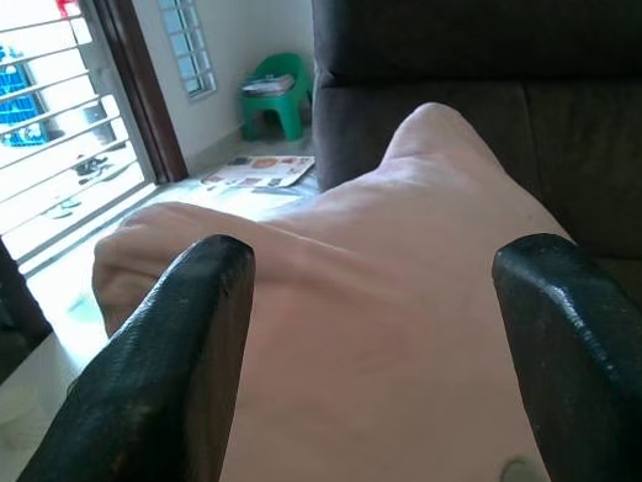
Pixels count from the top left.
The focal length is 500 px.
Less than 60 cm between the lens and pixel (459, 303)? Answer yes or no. Yes.
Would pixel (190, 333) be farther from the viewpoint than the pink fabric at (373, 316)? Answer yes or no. No.
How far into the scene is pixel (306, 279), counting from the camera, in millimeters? 262 mm.
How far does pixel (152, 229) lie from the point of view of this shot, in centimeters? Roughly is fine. 27 cm.
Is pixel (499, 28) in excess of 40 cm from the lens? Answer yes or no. Yes.
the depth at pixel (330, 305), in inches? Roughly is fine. 10 in.
